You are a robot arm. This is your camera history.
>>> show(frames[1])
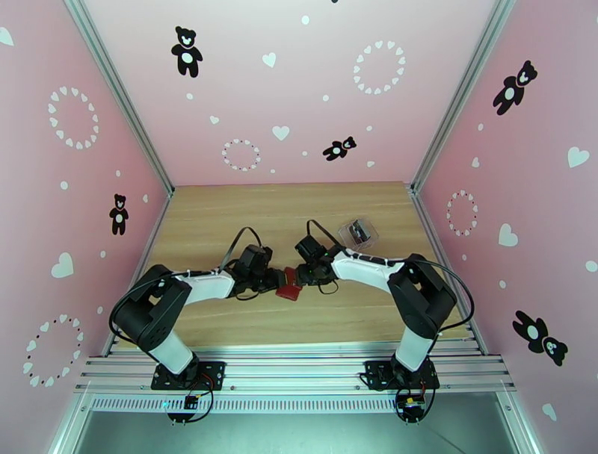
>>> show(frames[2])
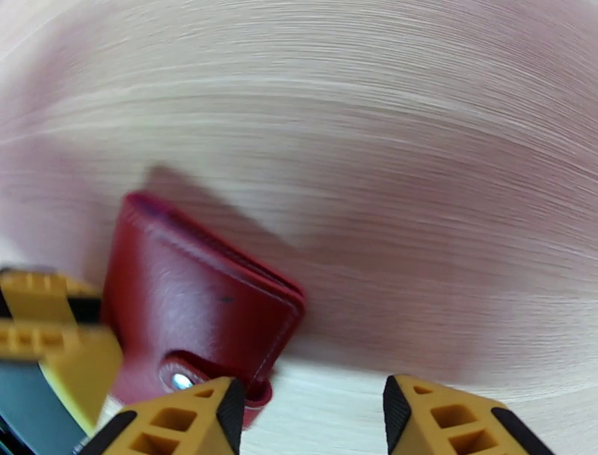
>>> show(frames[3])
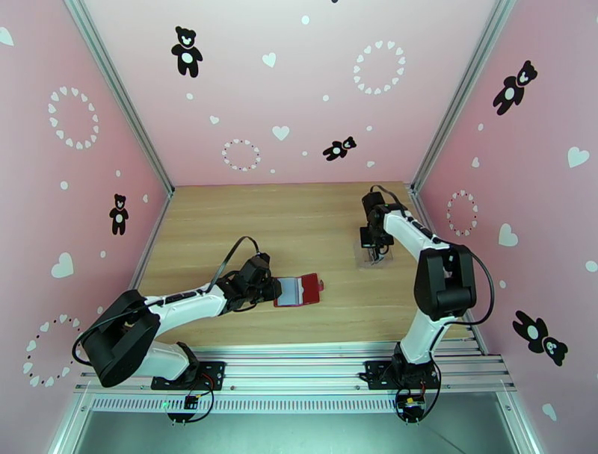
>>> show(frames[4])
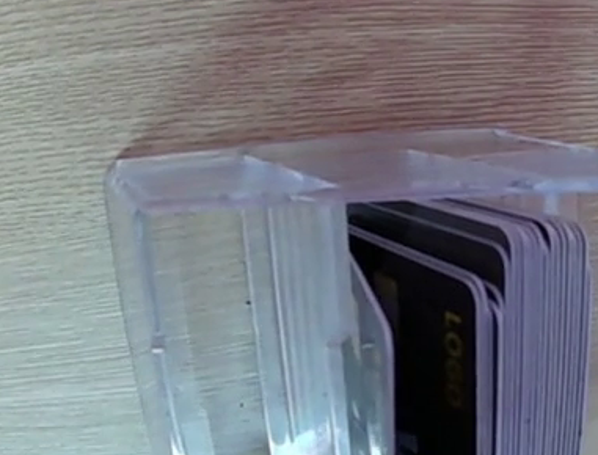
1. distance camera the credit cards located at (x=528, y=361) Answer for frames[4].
about 3.5 inches
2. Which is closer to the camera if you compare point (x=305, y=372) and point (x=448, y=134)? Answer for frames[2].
point (x=448, y=134)
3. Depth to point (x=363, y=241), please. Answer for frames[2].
about 3.9 inches
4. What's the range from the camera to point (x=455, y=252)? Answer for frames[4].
about 3.8 inches
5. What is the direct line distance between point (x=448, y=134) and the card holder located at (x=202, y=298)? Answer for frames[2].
about 3.7 inches
